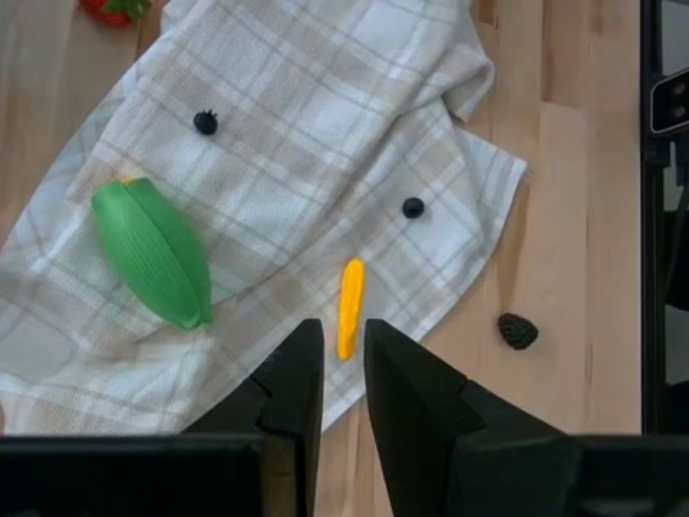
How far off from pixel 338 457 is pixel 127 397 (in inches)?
5.55

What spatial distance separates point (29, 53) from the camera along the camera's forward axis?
28.4 centimetres

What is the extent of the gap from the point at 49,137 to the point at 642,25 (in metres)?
0.48

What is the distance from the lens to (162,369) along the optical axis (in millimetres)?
252

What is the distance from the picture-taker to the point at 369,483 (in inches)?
12.08

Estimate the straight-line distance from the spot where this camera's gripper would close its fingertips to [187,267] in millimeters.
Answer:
158

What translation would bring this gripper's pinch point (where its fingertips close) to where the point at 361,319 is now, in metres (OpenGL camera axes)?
(0.009, -0.021, -0.204)

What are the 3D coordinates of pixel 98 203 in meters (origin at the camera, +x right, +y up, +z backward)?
(-0.132, 0.030, -0.238)

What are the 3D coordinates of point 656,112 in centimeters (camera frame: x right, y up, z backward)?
(25.2, 11.8, -39.5)

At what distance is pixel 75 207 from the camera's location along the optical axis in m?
0.26

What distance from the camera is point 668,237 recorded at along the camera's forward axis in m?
0.41

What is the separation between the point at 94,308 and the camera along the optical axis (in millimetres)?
253

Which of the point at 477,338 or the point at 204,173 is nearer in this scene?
the point at 204,173

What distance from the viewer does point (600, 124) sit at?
0.40m

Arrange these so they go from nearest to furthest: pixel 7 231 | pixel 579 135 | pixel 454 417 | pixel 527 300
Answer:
pixel 454 417
pixel 7 231
pixel 527 300
pixel 579 135

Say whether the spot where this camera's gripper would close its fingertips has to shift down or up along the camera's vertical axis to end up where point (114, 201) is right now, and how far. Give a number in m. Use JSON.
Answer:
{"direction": "up", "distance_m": 0.050}

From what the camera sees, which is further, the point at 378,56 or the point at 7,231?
the point at 378,56

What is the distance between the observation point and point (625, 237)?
15.43 inches

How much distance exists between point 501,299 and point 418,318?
0.07m

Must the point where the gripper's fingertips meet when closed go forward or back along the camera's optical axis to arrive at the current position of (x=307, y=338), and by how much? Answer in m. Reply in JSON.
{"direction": "back", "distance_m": 0.017}

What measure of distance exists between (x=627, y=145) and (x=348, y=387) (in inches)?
12.16

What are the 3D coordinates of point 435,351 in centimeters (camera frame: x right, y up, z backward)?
(6.4, -6.6, -33.4)

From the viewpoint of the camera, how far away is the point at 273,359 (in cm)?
8.1

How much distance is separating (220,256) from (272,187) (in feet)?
0.18

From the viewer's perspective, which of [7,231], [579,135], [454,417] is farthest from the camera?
[579,135]

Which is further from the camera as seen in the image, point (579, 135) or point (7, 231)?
point (579, 135)

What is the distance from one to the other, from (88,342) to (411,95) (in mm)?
263
